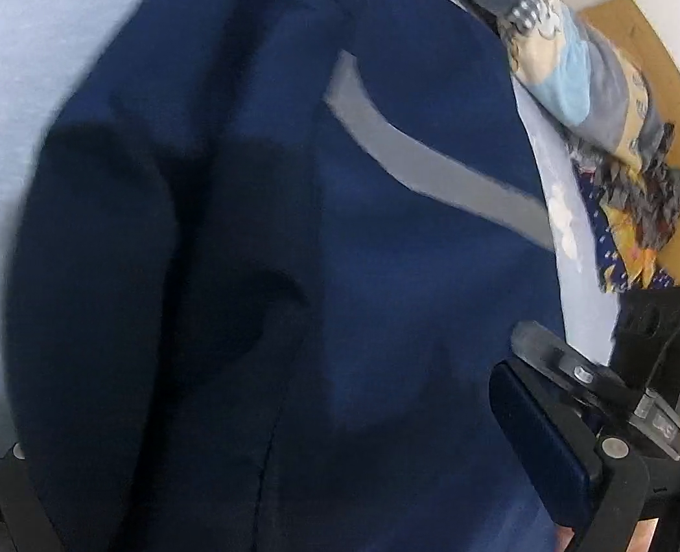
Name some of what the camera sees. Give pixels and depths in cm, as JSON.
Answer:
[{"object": "rolled patchwork blanket", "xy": [551, 26], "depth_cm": 51.4}]

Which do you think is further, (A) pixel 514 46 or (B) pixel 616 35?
(B) pixel 616 35

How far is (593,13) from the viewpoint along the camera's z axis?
94.4 centimetres

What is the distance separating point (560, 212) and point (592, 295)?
0.189 meters

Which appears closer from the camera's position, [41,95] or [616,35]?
[41,95]

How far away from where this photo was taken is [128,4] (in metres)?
0.118

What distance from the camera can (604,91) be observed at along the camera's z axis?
60.8 centimetres

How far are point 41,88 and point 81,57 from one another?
20mm

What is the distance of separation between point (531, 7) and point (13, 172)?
63.4cm

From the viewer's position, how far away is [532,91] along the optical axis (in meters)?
0.601

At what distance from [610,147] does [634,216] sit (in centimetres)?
15.2

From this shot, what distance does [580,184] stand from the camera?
0.724 metres

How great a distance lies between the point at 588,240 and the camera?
65.8 centimetres

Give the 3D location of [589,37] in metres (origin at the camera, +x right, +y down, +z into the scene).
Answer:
(0.558, -0.506, 0.635)

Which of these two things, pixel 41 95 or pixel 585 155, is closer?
pixel 41 95

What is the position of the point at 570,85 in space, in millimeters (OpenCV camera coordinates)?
(429, -338, 585)

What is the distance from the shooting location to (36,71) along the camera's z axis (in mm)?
91

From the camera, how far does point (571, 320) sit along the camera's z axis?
44.4 centimetres
